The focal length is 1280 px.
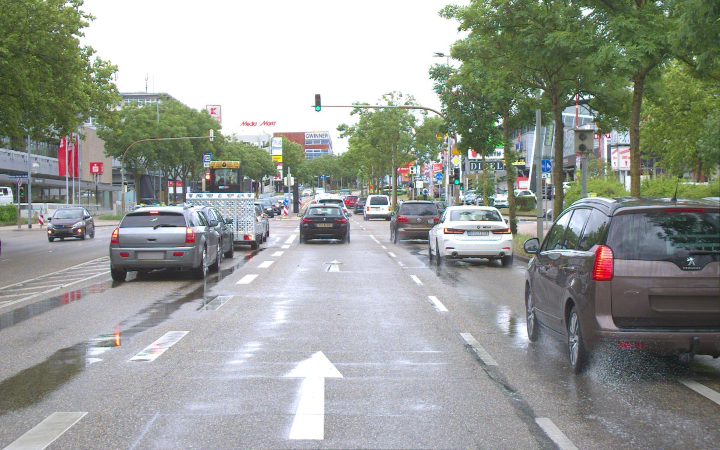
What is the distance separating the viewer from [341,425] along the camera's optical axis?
358 inches

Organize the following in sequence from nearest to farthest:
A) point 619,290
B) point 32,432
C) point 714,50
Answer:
point 32,432
point 619,290
point 714,50

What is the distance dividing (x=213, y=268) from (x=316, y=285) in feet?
10.2

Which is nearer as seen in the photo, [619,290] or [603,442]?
[603,442]

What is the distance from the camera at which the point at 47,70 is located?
150 feet

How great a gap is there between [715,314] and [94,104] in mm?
37903

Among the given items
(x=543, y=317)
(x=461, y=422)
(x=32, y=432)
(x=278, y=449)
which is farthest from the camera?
(x=543, y=317)

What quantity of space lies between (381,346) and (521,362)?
6.07ft

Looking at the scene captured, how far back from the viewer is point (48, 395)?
10140 mm

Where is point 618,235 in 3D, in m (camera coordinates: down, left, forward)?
(0.13, -2.30, 11.35)

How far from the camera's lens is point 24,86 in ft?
142

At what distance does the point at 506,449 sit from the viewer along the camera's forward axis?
26.9 feet

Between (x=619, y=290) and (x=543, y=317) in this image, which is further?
(x=543, y=317)

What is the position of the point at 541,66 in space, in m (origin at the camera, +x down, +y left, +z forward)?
(-3.61, -4.36, 30.40)

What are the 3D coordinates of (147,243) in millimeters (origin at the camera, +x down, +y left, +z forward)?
(449, 4064, 24881)

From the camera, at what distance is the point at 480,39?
30671 mm

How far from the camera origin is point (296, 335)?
49.1ft

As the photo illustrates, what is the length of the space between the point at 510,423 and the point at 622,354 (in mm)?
1811

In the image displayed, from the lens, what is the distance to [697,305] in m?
10.6

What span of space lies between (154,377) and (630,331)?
4155mm

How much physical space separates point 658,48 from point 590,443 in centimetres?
1570

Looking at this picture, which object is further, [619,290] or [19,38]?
[19,38]

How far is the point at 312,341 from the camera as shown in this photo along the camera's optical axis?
46.7 feet
